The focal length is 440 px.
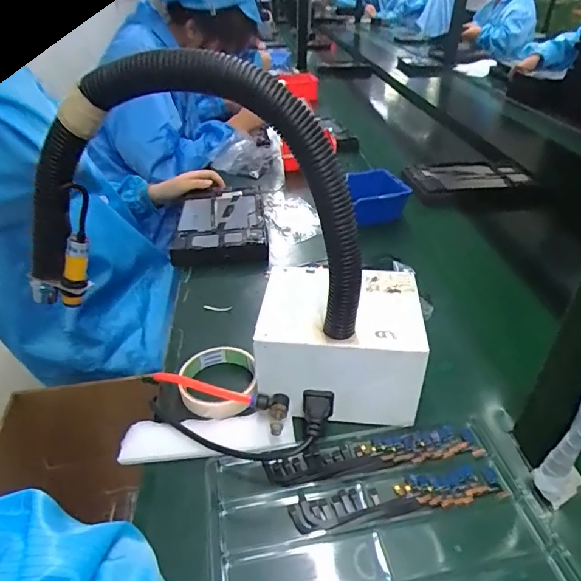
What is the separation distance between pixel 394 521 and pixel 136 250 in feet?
1.941

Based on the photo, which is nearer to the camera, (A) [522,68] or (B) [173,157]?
(B) [173,157]

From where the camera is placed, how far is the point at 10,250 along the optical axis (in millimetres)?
611

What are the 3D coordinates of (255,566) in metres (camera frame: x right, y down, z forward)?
(-0.027, 0.210, 0.338)

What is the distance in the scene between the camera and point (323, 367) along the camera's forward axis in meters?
0.405

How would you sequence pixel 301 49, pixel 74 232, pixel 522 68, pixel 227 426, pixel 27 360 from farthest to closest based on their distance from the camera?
pixel 301 49 → pixel 522 68 → pixel 27 360 → pixel 227 426 → pixel 74 232

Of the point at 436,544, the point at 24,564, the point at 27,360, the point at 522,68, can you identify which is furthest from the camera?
the point at 522,68

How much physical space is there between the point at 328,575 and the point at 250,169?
88.0 centimetres

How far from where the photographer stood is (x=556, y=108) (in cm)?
162.7

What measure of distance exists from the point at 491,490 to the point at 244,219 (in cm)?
56.1

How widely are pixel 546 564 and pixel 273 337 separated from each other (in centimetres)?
27.5

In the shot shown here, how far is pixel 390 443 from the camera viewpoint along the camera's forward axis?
42.2 centimetres

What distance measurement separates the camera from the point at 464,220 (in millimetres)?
842

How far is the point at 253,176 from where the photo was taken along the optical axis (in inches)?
40.59

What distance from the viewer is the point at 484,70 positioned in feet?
6.957

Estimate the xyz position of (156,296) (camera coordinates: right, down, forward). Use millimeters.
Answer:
(-250, 12, 830)

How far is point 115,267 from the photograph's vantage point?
73.7 cm

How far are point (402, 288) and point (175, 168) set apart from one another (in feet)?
2.575

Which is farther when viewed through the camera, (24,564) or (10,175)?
(10,175)

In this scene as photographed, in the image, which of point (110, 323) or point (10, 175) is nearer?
point (10, 175)

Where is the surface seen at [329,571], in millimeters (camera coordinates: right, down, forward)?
(29, 211, 333)

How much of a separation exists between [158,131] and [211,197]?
0.804 feet

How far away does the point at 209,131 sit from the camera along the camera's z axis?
1.080 m
